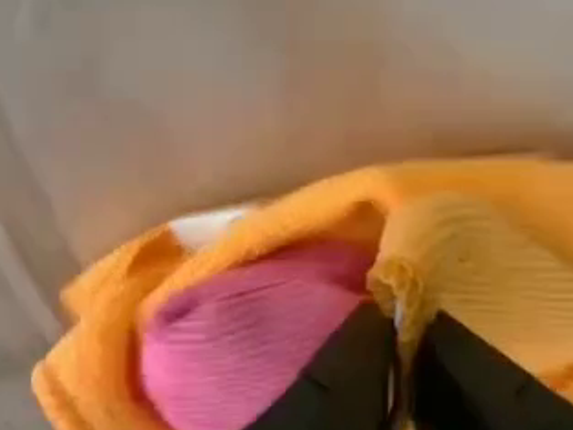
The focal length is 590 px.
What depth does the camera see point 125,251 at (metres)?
0.152 m
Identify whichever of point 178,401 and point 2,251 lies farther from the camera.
Point 2,251
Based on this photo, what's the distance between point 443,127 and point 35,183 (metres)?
0.097 m
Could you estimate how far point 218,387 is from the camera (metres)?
0.126 m
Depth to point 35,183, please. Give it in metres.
0.142 m
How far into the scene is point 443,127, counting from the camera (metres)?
0.145 m
